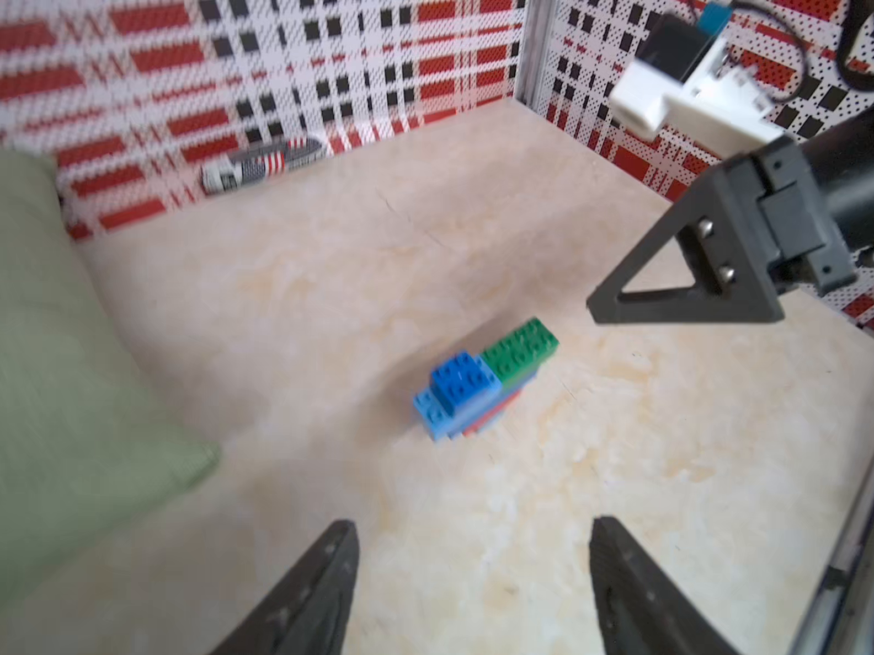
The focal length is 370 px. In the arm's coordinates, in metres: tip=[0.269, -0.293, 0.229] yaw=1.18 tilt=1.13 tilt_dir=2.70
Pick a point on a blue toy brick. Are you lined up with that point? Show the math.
Blue toy brick: pixel (464, 380)
Where the gripper would land if lowered straight down: (441, 599)
Gap right in the picture ~ 0.008 m
Gap up in the picture ~ 0.116 m
Picture right, in the arm's axes = (cos(yaw), sin(yaw)) = (cos(1.18), sin(1.18)) = (0.381, 0.925)
Picture up, in the arm's axes = (-sin(yaw), cos(yaw)) = (-0.925, 0.381)
Move = gap right * picture right + gap up * picture up = 0.008 * (0.381, 0.925) + 0.116 * (-0.925, 0.381) = (-0.104, 0.052) m
Goal = tip + move = (0.269, -0.293) + (-0.104, 0.052) = (0.165, -0.241) m
Length of the move = sqrt((-0.104)**2 + 0.052**2) = 0.116 m
Lined up (within 0.02 m)? 0.116 >= 0.02, so no
